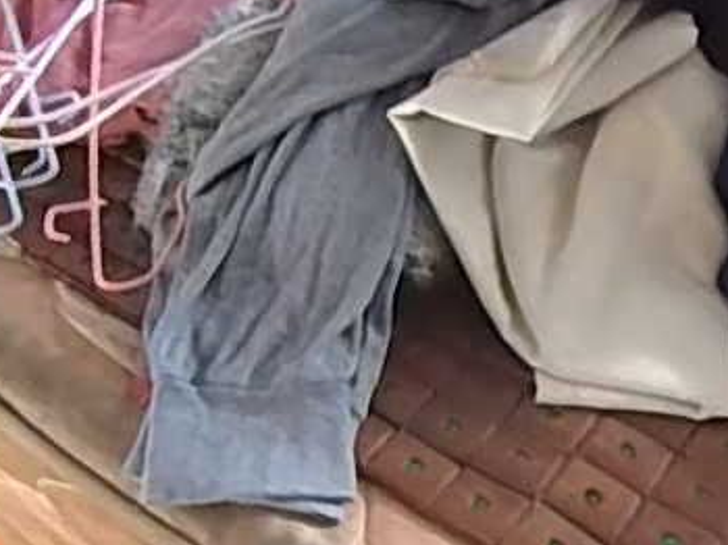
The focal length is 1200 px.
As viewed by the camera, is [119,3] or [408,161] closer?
[408,161]

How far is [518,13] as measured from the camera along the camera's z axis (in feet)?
2.285

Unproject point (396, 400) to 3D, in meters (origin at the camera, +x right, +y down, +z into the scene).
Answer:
(0.016, 0.064, 0.604)

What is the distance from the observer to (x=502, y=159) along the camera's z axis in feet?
2.119

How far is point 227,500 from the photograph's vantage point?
21.62 inches

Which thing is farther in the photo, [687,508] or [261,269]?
[261,269]

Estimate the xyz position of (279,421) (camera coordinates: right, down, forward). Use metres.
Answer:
(-0.040, 0.070, 0.565)

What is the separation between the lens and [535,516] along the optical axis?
549 millimetres

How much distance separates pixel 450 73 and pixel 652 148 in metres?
0.112

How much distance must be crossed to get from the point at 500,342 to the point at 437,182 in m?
0.090

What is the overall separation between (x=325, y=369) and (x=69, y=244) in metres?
0.169

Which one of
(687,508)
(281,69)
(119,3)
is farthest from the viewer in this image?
(119,3)

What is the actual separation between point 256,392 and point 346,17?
0.228m

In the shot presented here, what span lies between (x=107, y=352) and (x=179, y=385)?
0.065 meters

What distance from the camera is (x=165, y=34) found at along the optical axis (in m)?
0.731

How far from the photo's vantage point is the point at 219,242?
627 millimetres

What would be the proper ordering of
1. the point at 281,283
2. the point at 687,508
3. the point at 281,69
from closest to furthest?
1. the point at 687,508
2. the point at 281,283
3. the point at 281,69

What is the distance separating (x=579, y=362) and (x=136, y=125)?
0.978ft

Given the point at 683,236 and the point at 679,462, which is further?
the point at 683,236

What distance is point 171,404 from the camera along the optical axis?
56.7 cm

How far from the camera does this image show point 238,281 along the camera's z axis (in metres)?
0.614

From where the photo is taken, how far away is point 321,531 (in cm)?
54.4

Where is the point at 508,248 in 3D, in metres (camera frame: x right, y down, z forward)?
(0.074, -0.013, 0.628)
